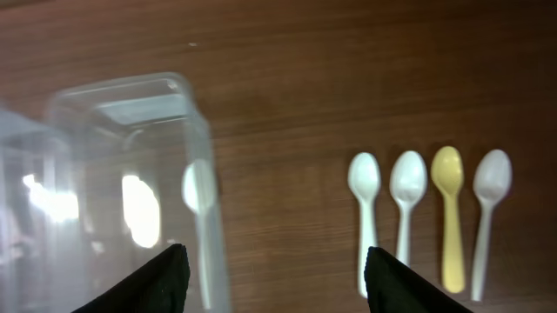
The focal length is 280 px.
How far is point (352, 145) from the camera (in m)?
0.34
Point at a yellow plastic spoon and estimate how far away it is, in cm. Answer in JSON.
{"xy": [447, 175], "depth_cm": 31.8}
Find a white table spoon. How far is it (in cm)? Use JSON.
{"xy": [409, 175], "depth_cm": 31.6}
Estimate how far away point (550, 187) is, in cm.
32.3
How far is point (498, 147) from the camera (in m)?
0.33
